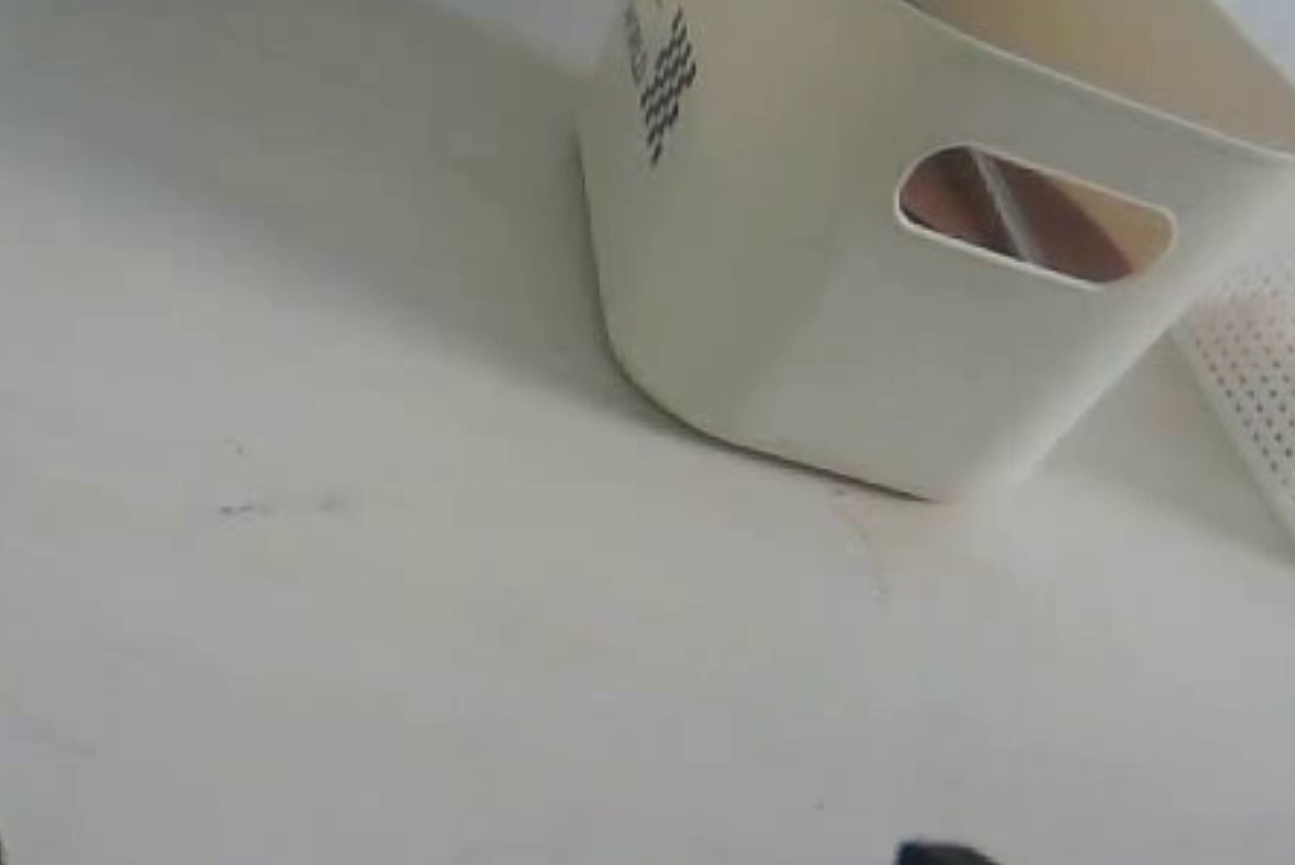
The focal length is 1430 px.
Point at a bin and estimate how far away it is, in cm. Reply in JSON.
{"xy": [830, 307], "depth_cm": 41.0}
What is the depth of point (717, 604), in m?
0.400
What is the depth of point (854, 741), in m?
0.379
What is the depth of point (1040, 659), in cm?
43.4
